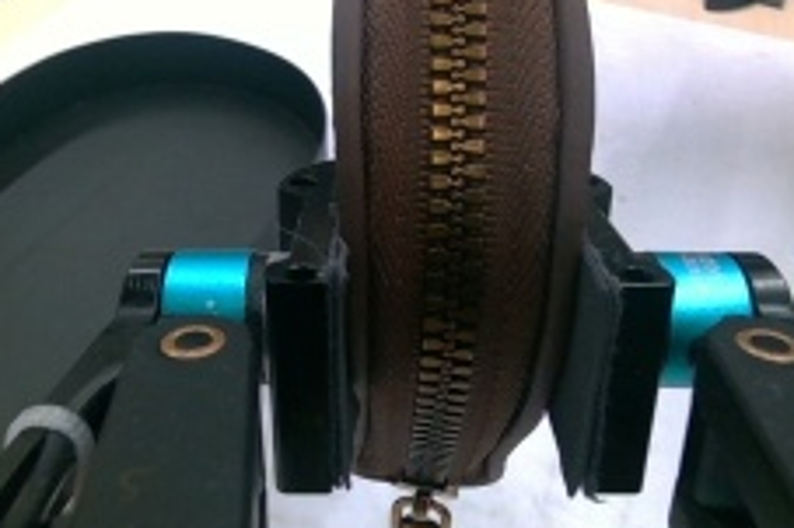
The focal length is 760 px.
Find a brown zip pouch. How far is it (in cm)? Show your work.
Pixel: (459, 1)
Edges: (337, 197), (589, 197)
Apparent size = 589 - 337 = 252 px
Physical size ~ 2.8 cm
Distance = focal length * physical size / apparent size = 760 * 2.8 / 252 = 8.4 cm
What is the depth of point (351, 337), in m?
0.09
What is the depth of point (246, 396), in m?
0.07
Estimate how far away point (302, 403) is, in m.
0.08
